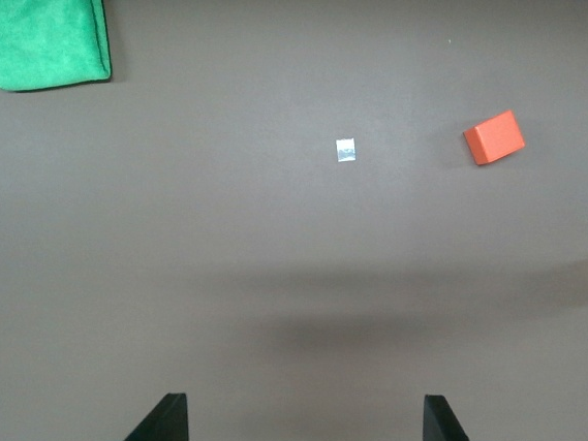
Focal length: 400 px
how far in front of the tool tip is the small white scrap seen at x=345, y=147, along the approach ~0.400 metres
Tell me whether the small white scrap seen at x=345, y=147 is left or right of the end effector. Right
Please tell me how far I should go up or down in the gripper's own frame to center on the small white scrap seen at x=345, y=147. Up by 0.172 metres
